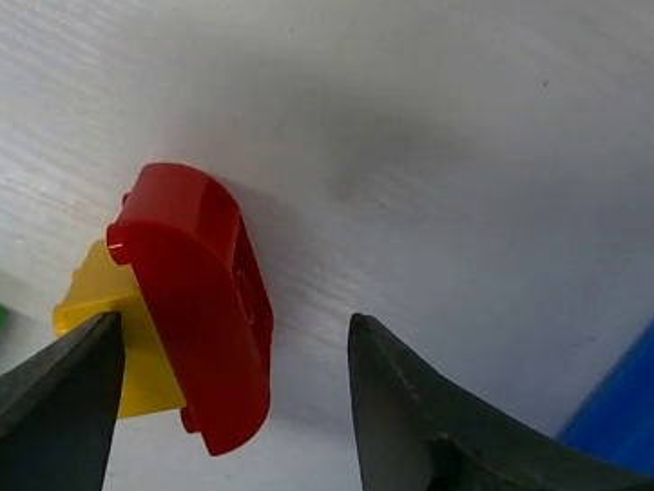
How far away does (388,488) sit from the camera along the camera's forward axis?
0.10 metres

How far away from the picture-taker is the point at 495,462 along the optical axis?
74mm

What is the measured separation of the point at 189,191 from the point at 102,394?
0.156 feet

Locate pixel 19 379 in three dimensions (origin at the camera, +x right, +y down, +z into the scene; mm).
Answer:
(-45, 20, 100)

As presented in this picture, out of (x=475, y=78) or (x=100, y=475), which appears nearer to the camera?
(x=100, y=475)

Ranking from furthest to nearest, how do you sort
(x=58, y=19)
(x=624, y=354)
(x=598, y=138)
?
1. (x=624, y=354)
2. (x=598, y=138)
3. (x=58, y=19)

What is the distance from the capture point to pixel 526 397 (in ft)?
0.66

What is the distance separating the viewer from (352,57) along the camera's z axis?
15.5cm

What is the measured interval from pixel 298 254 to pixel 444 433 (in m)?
0.10

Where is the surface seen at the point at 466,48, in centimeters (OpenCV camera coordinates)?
(3.0, -4.2, 15.6)

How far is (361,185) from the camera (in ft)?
0.56

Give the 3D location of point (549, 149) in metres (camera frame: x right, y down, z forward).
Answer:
(0.051, -0.022, 0.168)

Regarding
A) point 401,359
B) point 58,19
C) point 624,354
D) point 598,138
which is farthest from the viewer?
point 624,354

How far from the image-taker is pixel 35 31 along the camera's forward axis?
0.483 ft

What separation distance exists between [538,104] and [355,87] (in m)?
0.04

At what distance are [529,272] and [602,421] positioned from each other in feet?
0.16

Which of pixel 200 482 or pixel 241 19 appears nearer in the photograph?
pixel 241 19

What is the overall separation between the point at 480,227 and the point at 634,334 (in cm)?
5.4

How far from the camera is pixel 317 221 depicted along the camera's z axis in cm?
17.3

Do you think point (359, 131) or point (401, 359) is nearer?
point (401, 359)

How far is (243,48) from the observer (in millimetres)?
152

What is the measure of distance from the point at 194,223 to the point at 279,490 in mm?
107

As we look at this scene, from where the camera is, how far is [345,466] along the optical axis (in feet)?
0.69
